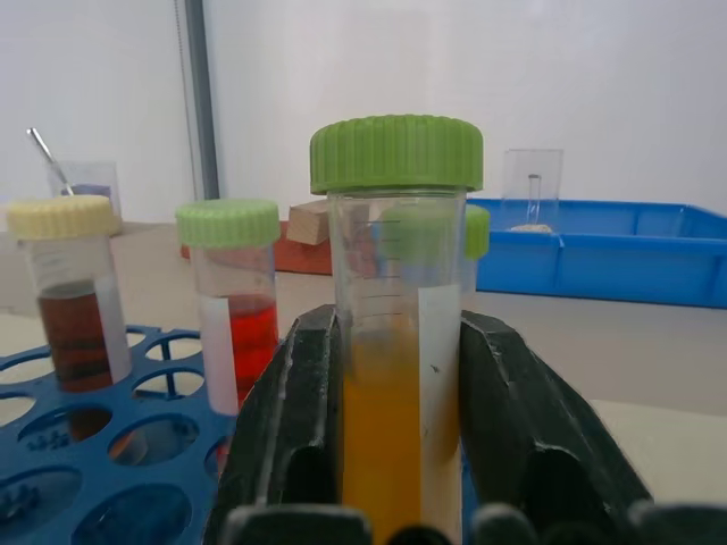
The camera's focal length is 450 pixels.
How far does the spot at pixel (452, 191) lie from the point of view of this shot? Answer: The spot at pixel (452, 191) sits about 7.8 cm away.
Which of the spot at pixel (168, 491) and the green cap at (398, 157) is at the greater distance from the camera? Answer: Probably the spot at pixel (168, 491).
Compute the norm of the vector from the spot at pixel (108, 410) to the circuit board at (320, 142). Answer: No circuit board in view, so I can't say.
